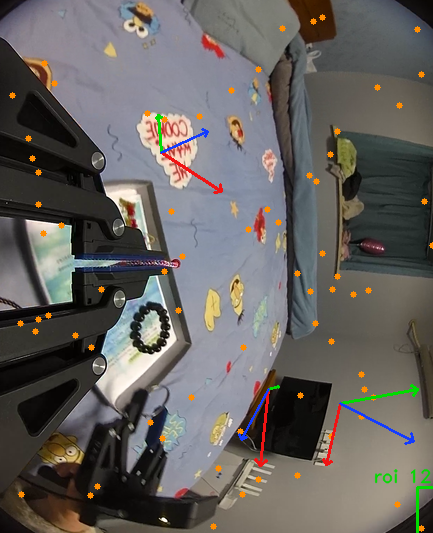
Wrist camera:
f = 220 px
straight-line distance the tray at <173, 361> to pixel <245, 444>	53.3 in.
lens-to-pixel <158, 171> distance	12.8 in.
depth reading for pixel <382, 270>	72.0 in.
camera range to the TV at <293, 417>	48.1 in.
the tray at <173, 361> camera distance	13.5 in.
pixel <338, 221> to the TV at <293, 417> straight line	73.6 in.
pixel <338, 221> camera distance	76.4 in.
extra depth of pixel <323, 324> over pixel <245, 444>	51.2 in.
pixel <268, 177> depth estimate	31.4 in.
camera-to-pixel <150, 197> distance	11.6 in.
